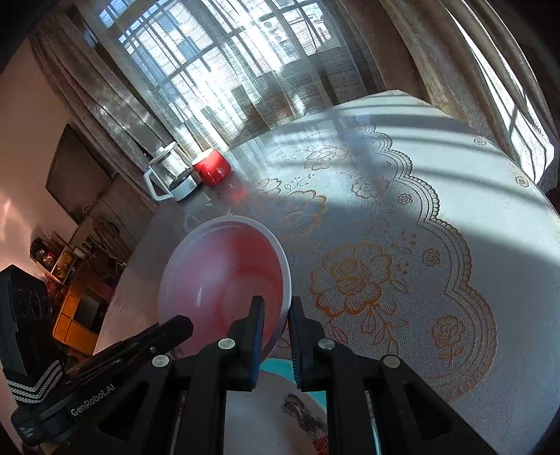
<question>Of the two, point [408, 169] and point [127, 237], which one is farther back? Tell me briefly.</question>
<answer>Point [127, 237], by depth.</answer>
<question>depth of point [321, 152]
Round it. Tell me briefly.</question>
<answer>Maybe 41 cm.</answer>
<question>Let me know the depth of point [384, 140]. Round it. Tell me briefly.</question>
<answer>34 cm.</answer>
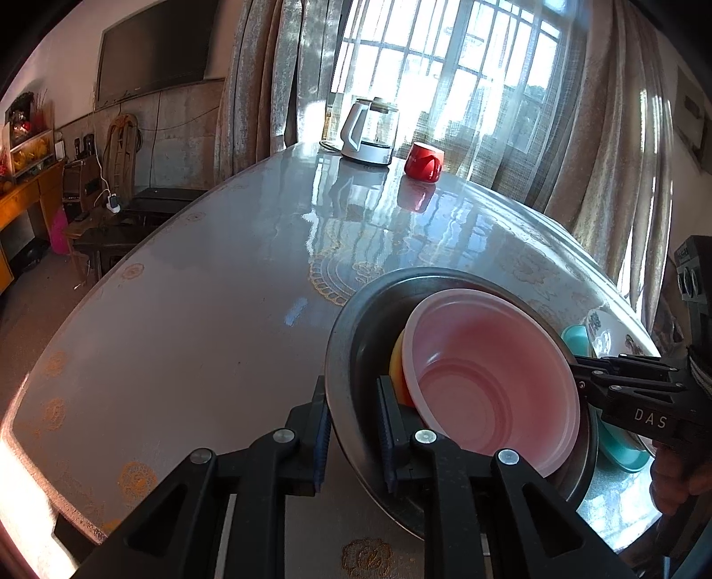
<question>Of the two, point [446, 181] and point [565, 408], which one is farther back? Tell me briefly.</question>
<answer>Point [446, 181], by depth.</answer>
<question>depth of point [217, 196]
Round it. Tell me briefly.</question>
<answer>Maybe 34 cm.</answer>
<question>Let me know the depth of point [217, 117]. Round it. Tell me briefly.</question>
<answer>94 cm.</answer>
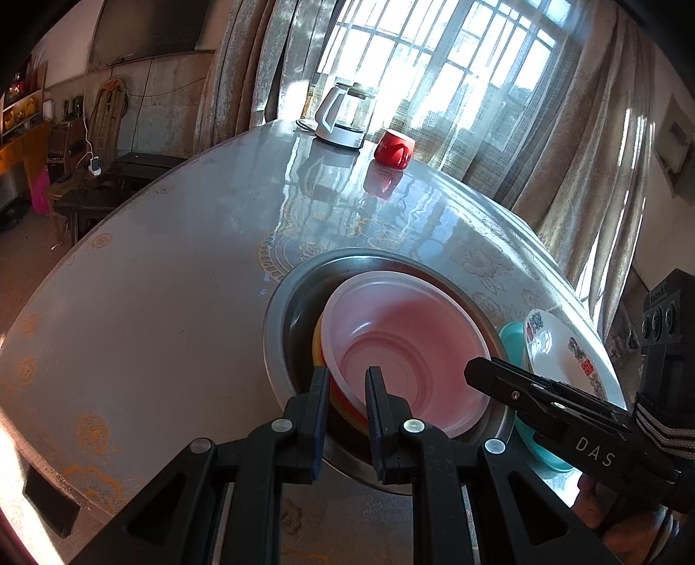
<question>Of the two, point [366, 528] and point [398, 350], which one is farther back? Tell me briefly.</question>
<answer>Point [398, 350], by depth.</answer>
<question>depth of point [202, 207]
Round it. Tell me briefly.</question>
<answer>Maybe 26 cm.</answer>
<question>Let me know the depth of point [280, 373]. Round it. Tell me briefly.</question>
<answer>12 cm.</answer>
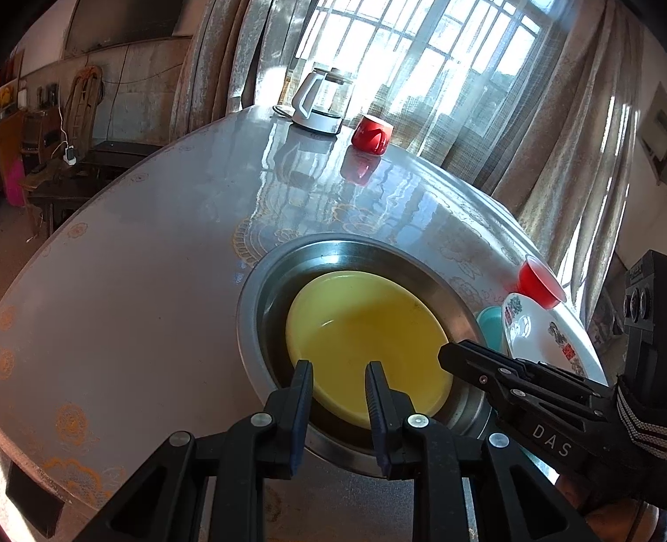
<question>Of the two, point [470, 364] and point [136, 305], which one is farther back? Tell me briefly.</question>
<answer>Point [136, 305], by depth.</answer>
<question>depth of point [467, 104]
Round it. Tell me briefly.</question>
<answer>Maybe 91 cm.</answer>
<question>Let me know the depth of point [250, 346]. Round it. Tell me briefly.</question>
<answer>12 cm.</answer>
